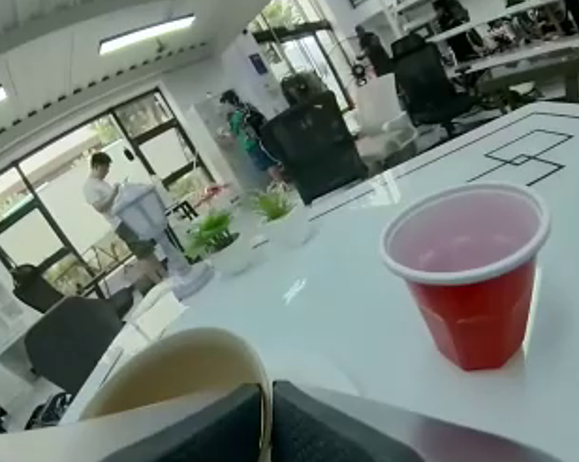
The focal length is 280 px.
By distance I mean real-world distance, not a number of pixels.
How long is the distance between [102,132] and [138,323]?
4390mm

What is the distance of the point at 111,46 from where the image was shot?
2229 millimetres

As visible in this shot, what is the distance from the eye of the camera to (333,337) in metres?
0.205

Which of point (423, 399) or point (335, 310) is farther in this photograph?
point (335, 310)

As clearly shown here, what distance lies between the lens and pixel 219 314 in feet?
1.026

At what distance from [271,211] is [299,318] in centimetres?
16.1

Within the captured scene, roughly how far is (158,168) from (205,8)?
243.9 centimetres

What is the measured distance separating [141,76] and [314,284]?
15.731 ft

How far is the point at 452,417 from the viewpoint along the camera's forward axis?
4.53 inches

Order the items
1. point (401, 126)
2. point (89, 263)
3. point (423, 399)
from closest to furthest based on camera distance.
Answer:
point (423, 399), point (401, 126), point (89, 263)

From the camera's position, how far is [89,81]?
3143 millimetres

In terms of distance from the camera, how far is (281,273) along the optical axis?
32.8cm

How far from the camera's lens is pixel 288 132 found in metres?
1.652

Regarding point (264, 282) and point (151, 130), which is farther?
point (151, 130)

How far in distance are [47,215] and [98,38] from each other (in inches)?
95.22

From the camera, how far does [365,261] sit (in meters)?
0.269

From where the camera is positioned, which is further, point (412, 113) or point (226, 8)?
point (226, 8)

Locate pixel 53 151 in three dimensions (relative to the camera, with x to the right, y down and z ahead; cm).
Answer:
(-328.9, -118.2, 316.8)

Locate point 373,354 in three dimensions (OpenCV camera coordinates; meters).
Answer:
(0.056, 0.080, 0.174)

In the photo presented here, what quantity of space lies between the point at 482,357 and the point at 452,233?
0.065 metres

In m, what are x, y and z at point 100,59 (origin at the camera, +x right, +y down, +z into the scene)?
(-2.321, -2.221, 2.836)

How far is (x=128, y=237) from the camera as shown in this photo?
267.4 cm

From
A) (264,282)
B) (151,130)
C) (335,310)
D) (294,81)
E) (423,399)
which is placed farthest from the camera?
(294,81)
